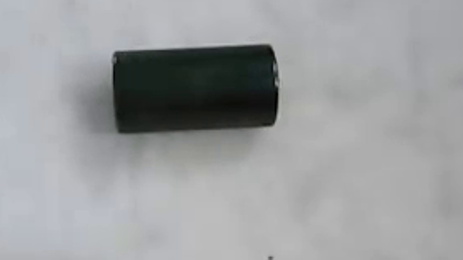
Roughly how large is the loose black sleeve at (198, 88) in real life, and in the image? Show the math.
Physical size ≈ 3.4 cm
Edges: (114, 93), (279, 84)
Size in the image = √((279 − 114)² + (93 − 84)²) = 165 px
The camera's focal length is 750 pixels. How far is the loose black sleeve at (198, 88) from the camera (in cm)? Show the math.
Distance from the camera = focal length × physical size / size in the image = 750 × 3.4 / 165 = 15.5 cm
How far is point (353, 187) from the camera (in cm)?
16.0
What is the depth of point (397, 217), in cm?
15.8
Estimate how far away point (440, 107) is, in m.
0.166
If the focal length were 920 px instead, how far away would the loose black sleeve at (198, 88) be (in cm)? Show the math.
Distance from the camera = focal length × physical size / size in the image = 920 × 3.4 / 165 = 19.0 cm
